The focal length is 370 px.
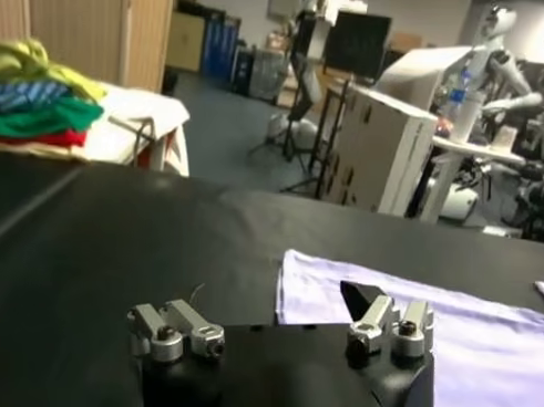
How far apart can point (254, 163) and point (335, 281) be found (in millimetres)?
2887

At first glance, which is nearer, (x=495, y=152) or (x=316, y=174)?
(x=495, y=152)

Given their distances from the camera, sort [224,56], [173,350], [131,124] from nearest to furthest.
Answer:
[173,350], [131,124], [224,56]

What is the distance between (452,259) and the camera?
519mm

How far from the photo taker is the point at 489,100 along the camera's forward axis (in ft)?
9.293

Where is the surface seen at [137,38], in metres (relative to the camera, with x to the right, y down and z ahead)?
(-0.736, -0.906, 1.964)

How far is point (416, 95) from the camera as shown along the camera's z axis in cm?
247.3

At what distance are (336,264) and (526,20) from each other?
6.780 meters

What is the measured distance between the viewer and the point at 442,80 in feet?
7.591

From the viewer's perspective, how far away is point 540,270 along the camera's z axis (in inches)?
21.62

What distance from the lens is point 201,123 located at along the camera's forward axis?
4.015m

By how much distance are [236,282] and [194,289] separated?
0.147 feet

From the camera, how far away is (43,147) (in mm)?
525

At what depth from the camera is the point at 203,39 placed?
20.565ft

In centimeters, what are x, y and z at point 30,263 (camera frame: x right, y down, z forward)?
(-22.2, 5.5, 32.4)

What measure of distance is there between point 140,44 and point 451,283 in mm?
2065

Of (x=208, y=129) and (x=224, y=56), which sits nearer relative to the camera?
(x=208, y=129)
